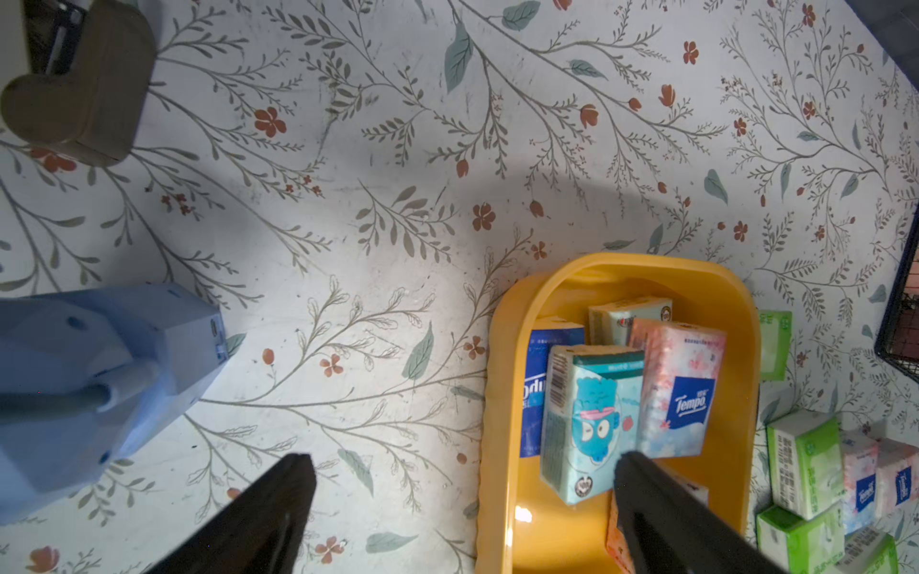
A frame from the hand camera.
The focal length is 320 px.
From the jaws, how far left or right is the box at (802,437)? right by 29.1 cm
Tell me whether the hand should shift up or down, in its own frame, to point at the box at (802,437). down
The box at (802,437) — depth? about 27.2 cm
